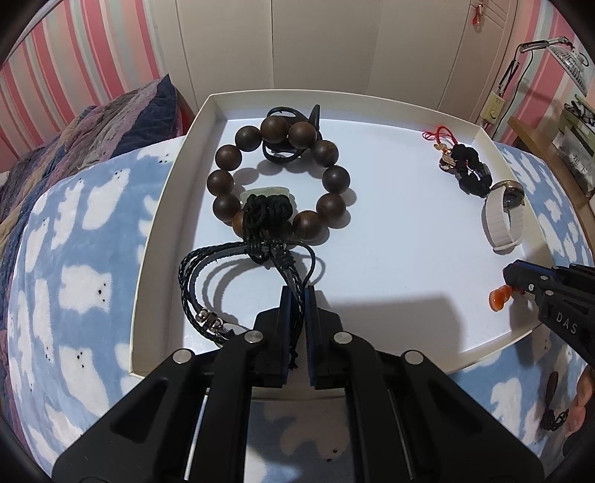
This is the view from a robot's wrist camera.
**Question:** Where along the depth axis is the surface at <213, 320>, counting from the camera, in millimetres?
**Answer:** Somewhere near 109 mm.

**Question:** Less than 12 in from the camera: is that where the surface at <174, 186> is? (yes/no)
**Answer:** yes

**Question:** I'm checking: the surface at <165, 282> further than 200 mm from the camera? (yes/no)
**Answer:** no

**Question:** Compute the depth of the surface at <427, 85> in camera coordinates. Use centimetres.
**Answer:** 77.2 cm, roughly.

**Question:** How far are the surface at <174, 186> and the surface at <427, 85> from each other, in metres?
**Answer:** It comes to 1.156 m.

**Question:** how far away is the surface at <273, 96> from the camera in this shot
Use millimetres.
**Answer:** Looks like 198 mm.

